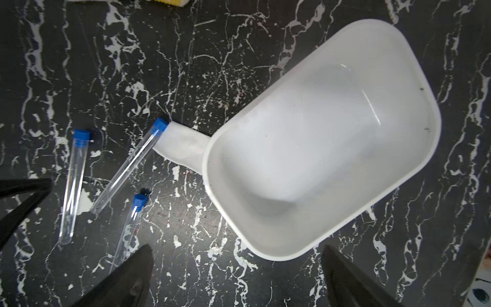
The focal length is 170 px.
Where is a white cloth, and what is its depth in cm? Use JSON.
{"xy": [181, 144], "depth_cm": 23.4}
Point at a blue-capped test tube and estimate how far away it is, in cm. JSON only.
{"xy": [126, 244], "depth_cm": 26.0}
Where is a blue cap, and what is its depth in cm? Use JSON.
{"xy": [140, 198], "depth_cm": 24.0}
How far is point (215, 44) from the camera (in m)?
0.23
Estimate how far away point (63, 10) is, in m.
0.21
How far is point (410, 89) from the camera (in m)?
0.20
